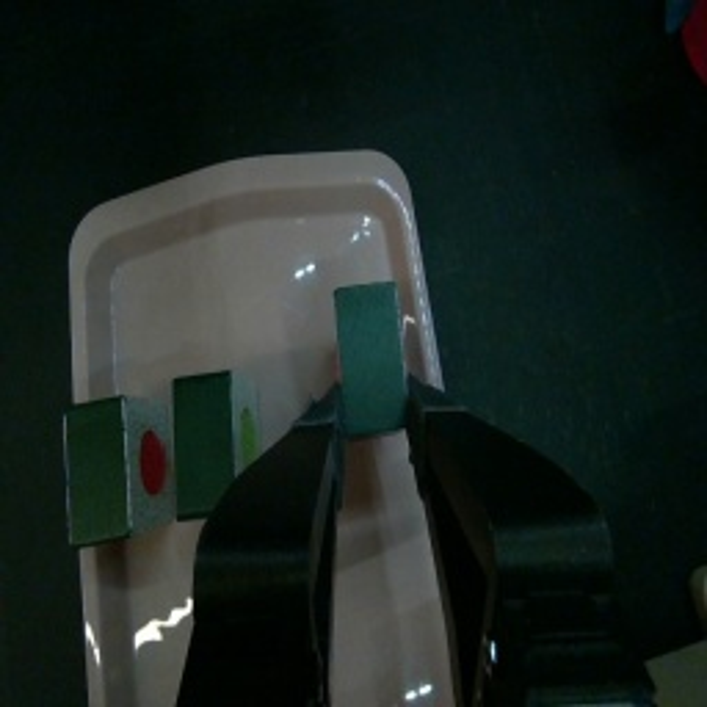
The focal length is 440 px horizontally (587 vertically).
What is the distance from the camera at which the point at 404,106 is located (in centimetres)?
20.5

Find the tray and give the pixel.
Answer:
[167, 236]

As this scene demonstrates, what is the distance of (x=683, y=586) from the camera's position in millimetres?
174

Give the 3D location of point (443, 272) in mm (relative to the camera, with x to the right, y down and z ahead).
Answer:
(39, -26, 192)

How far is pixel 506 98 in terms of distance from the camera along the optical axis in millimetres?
206

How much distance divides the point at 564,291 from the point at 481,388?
0.05 meters

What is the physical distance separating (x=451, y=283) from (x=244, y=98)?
11.7cm

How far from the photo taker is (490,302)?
0.19 metres

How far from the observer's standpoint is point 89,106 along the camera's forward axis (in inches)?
8.04

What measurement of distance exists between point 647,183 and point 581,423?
93 mm

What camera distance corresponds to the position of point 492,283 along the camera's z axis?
0.19 metres

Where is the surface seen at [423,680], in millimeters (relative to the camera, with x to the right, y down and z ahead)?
(26, 95, 166)

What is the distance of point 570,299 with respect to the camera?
0.19 m

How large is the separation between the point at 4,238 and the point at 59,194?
28mm

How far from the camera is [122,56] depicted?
0.683ft
